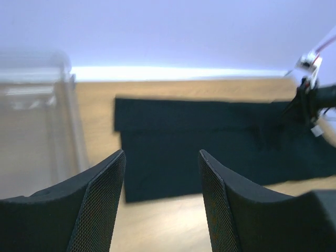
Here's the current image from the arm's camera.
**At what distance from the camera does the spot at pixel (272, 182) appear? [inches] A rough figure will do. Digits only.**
20

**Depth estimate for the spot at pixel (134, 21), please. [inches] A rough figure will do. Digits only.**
19

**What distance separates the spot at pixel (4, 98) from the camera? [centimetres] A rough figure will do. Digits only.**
45

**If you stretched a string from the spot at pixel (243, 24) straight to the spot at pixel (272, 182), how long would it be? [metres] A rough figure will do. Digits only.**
0.45

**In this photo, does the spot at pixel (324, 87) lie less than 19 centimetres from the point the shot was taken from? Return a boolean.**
false

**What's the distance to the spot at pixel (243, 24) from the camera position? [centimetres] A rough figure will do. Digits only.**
60

